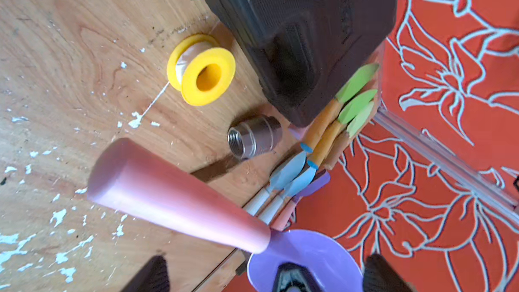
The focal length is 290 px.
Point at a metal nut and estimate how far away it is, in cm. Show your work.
Position in the image: (254, 136)
Edges: (229, 146), (281, 126)
Apparent span = √((281 - 229)² + (146 - 126)²) = 56 px
True span ≈ 7.0 cm
Depth = focal length × true span / apparent span = 290 × 7.0 / 56 = 36.2 cm
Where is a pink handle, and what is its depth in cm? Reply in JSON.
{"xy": [177, 200], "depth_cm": 13.7}
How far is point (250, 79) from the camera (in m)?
0.340
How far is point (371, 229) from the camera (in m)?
0.725
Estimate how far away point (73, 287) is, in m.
0.325
